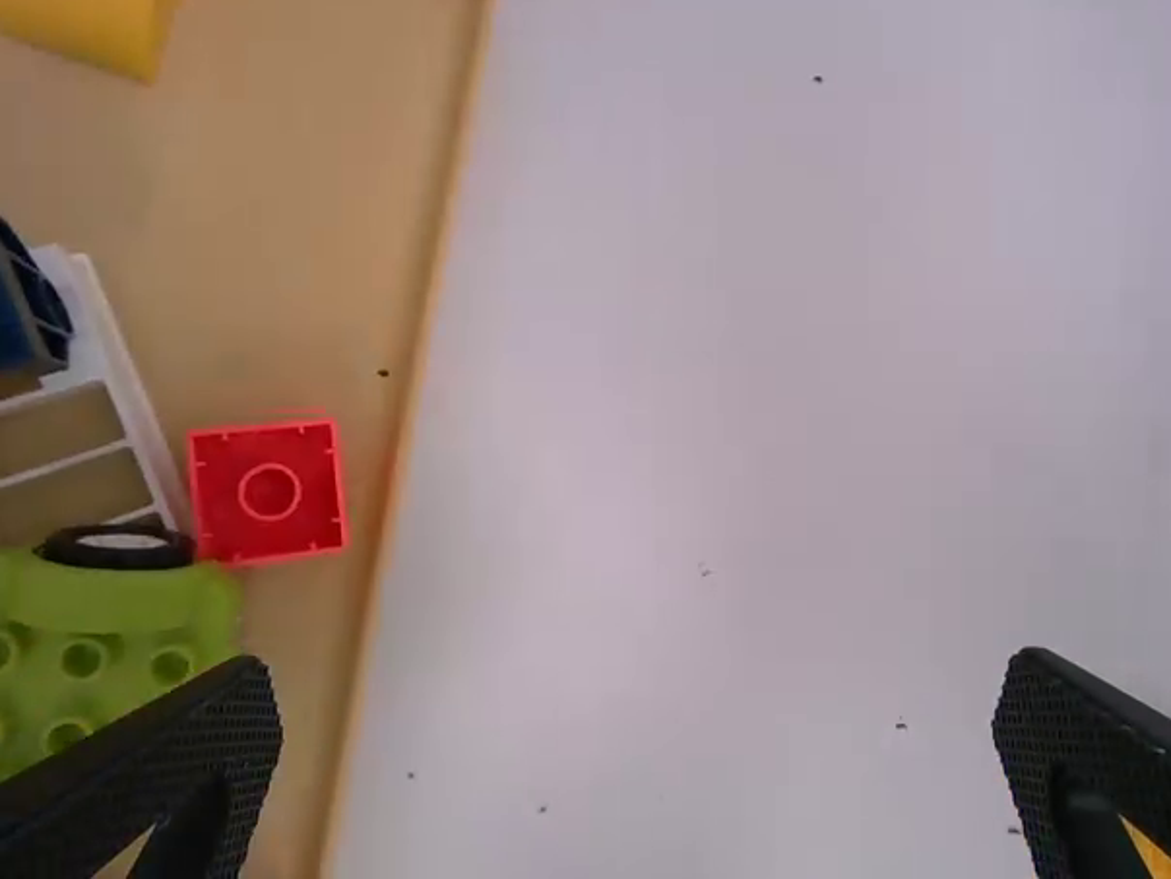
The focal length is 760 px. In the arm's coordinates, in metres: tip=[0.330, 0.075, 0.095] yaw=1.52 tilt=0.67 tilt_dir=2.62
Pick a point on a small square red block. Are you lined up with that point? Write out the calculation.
Small square red block: pixel (264, 482)
Spot straight below the gripper: (485, 597)
Gap right in the picture ~ -0.056 m
Gap up in the picture ~ 0.031 m
Picture right, in the arm's axes = (cos(yaw), sin(yaw)) = (cos(1.52), sin(1.52)) = (0.051, 0.999)
Picture up, in the arm's axes = (-sin(yaw), cos(yaw)) = (-0.999, 0.051)
Move = gap right * picture right + gap up * picture up = -0.056 * (0.051, 0.999) + 0.031 * (-0.999, 0.051) = (-0.034, -0.054) m
New position = tip + move = (0.330, 0.075) + (-0.034, -0.054) = (0.296, 0.021) m
Length of the move = sqrt((-0.034)**2 + (-0.054)**2) = 0.064 m
Lined up (within 0.02 m)? 0.064 >= 0.02, so no
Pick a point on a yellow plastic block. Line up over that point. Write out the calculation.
Yellow plastic block: pixel (88, 4)
Spot straight below the gripper: (485, 597)
Gap right in the picture ~ -0.098 m
Gap up in the picture ~ 0.139 m
Picture right, in the arm's axes = (cos(yaw), sin(yaw)) = (cos(1.52), sin(1.52)) = (0.051, 0.999)
Picture up, in the arm's axes = (-sin(yaw), cos(yaw)) = (-0.999, 0.051)
Move = gap right * picture right + gap up * picture up = -0.098 * (0.051, 0.999) + 0.139 * (-0.999, 0.051) = (-0.144, -0.091) m
New position = tip + move = (0.330, 0.075) + (-0.144, -0.091) = (0.186, -0.016) m
Length of the move = sqrt((-0.144)**2 + (-0.091)**2) = 0.170 m
Lined up already (within 0.02 m)? 0.170 >= 0.02, so no
